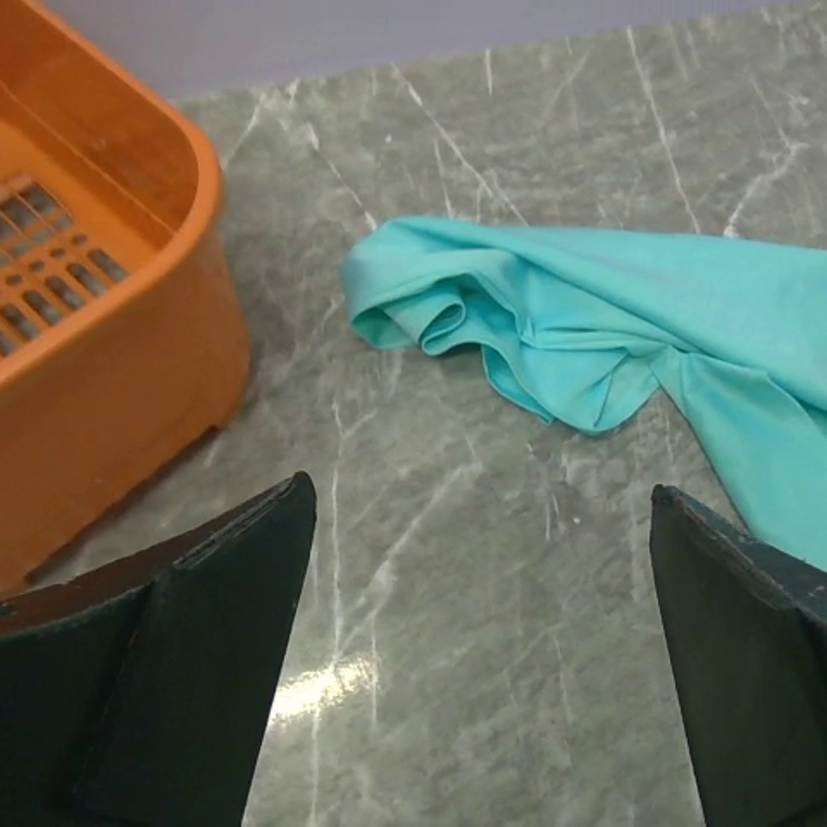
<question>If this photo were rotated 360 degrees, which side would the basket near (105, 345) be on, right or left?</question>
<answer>Left</answer>
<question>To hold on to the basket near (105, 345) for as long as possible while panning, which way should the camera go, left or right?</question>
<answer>Left</answer>
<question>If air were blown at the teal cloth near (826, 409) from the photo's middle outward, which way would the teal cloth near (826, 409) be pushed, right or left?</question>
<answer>Right</answer>
